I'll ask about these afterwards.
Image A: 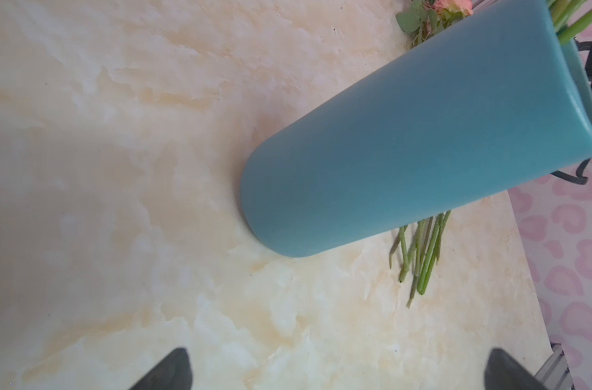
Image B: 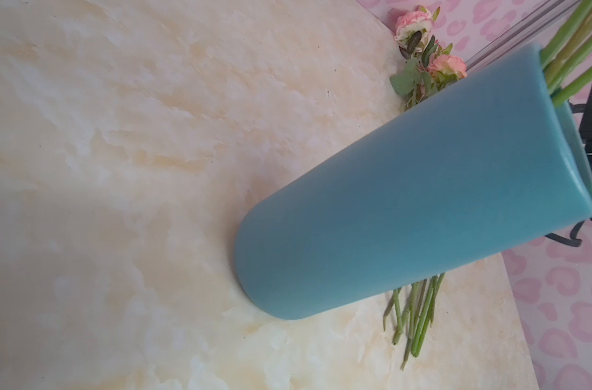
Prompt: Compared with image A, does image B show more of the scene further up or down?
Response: up

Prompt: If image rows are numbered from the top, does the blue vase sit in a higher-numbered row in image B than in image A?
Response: yes

